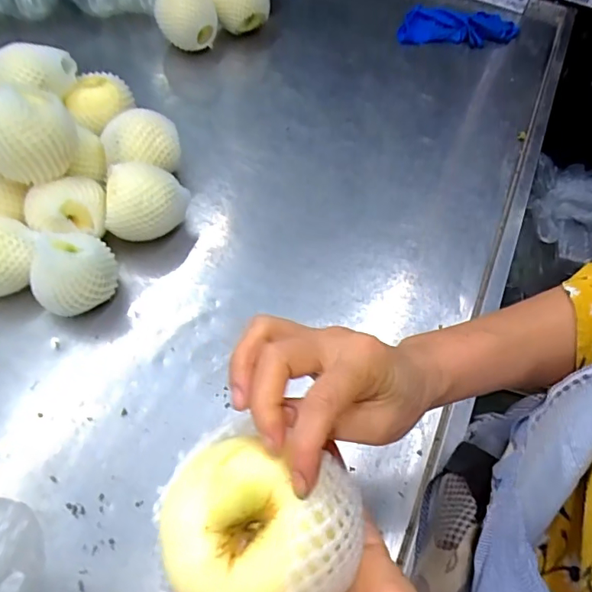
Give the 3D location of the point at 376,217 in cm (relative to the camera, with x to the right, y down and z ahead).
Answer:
(11.1, -10.8, 66.1)

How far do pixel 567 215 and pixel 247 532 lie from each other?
1.046m

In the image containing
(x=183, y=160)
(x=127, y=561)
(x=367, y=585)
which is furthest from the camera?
(x=183, y=160)

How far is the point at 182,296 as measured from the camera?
563 millimetres

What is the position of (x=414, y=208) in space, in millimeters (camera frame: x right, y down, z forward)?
(166, -123, 673)

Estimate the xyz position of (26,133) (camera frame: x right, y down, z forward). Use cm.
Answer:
(-27.9, -16.9, 49.6)

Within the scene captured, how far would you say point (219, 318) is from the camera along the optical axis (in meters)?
0.545

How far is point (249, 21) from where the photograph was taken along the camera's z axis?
35.22 inches

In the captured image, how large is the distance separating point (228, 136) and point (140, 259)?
27.0 centimetres

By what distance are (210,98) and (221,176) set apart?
0.655 ft

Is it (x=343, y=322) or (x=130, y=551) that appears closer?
(x=130, y=551)

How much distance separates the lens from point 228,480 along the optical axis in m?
0.223

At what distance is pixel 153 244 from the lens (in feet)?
1.981

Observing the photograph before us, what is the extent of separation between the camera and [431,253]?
0.627m

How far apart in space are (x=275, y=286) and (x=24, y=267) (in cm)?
27.3

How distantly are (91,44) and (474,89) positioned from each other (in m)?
0.682

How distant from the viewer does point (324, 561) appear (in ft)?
0.707

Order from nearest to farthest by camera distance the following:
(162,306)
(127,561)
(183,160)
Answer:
(127,561)
(162,306)
(183,160)

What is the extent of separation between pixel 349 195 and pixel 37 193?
392mm

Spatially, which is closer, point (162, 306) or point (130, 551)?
point (130, 551)

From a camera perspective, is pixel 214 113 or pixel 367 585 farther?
pixel 214 113

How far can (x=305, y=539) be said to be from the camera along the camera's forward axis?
212mm

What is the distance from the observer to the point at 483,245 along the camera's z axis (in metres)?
0.633
